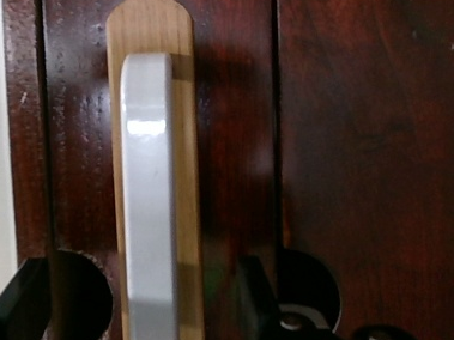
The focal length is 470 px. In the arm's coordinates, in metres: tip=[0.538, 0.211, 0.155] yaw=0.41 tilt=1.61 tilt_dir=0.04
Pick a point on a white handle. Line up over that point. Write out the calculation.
White handle: at (146, 218)
Going straight down, the gripper lands at: (246, 251)
Error right in the image ≈ -0.035 m
Error up in the image ≈ -0.013 m (measured parallel to the ground, though from here the point appears above the landing spot)
Image right, in the arm's axes = (cos(yaw), sin(yaw)) = (cos(0.41), sin(0.41)) = (0.917, 0.399)
Image up, in the arm's axes = (-sin(yaw), cos(yaw)) = (-0.399, 0.917)
Move = error right · image right + error up · image up = -0.035 · (0.917, 0.399) + (-0.013) · (-0.399, 0.917) = (-0.027, -0.026) m
Goal = tip + move = (0.538, 0.211) + (-0.027, -0.026) = (0.511, 0.185) m
Distance to move = √((-0.027)² + (-0.026)²) = 0.037 m
Lined up to begin with (within 0.02 m)? 0.037 ≥ 0.02, so no
